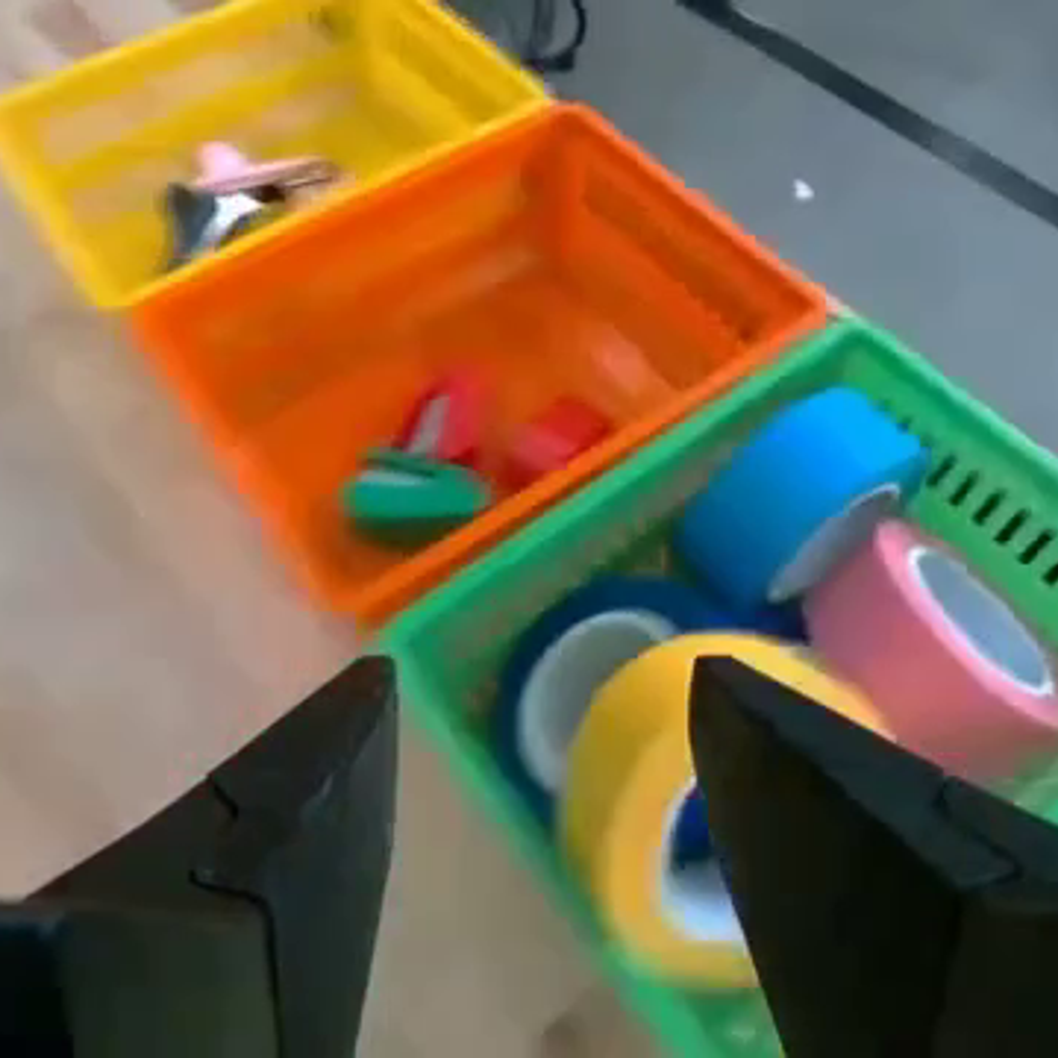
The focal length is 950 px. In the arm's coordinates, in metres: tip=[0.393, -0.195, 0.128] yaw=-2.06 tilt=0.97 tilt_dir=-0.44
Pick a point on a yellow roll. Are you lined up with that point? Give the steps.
Yellow roll: at (642, 780)
Going straight down, the gripper lands at: (562, 876)
Error right in the image: about 0.014 m
Error up in the image: about 0.010 m
Image right, in the arm's axes = (cos(yaw), sin(yaw)) = (cos(-2.06), sin(-2.06)) = (-0.470, -0.883)
Image up, in the arm's axes = (-sin(yaw), cos(yaw)) = (0.883, -0.470)
Move = error right * image right + error up * image up = 0.014 * (-0.470, -0.883) + 0.010 * (0.883, -0.470) = (0.002, -0.017) m
Goal = tip + move = (0.393, -0.195) + (0.002, -0.017) = (0.395, -0.212) m
Distance to move = sqrt(0.002^2 + (-0.017)^2) = 0.017 m
Lined up (within 0.02 m)? 0.017 < 0.02, so yes
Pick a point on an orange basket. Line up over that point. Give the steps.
Orange basket: at (668, 251)
Going straight down, the gripper lands at: (562, 876)
Error right in the image: about 0.041 m
Error up in the image: about 0.178 m
Image right, in the arm's axes = (cos(yaw), sin(yaw)) = (cos(-2.06), sin(-2.06)) = (-0.470, -0.883)
Image up, in the arm's axes = (-sin(yaw), cos(yaw)) = (0.883, -0.470)
Move = error right * image right + error up * image up = 0.041 * (-0.470, -0.883) + 0.178 * (0.883, -0.470) = (0.138, -0.120) m
Goal = tip + move = (0.393, -0.195) + (0.138, -0.120) = (0.531, -0.315) m
Distance to move = sqrt(0.138^2 + (-0.120)^2) = 0.183 m
Lined up already (within 0.02 m)? 0.183 >= 0.02, so no
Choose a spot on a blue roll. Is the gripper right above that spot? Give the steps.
Blue roll: at (797, 483)
Going straight down, the gripper lands at: (562, 876)
Error right in the image: about 0.058 m
Error up in the image: about 0.083 m
Image right, in the arm's axes = (cos(yaw), sin(yaw)) = (cos(-2.06), sin(-2.06)) = (-0.470, -0.883)
Image up, in the arm's axes = (-sin(yaw), cos(yaw)) = (0.883, -0.470)
Move = error right * image right + error up * image up = 0.058 * (-0.470, -0.883) + 0.083 * (0.883, -0.470) = (0.046, -0.090) m
Goal = tip + move = (0.393, -0.195) + (0.046, -0.090) = (0.439, -0.285) m
Distance to move = sqrt(0.046^2 + (-0.090)^2) = 0.101 m
Lined up (within 0.02 m)? 0.101 >= 0.02, so no
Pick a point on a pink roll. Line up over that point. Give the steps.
Pink roll: at (933, 653)
Going straight down, the gripper lands at: (562, 876)
Error right in the image: about 0.080 m
Error up in the image: about 0.044 m
Image right, in the arm's axes = (cos(yaw), sin(yaw)) = (cos(-2.06), sin(-2.06)) = (-0.470, -0.883)
Image up, in the arm's axes = (-sin(yaw), cos(yaw)) = (0.883, -0.470)
Move = error right * image right + error up * image up = 0.080 * (-0.470, -0.883) + 0.044 * (0.883, -0.470) = (0.001, -0.091) m
Goal = tip + move = (0.393, -0.195) + (0.001, -0.091) = (0.394, -0.286) m
Distance to move = sqrt(0.001^2 + (-0.091)^2) = 0.091 m
Lined up already (within 0.02 m)? 0.091 >= 0.02, so no
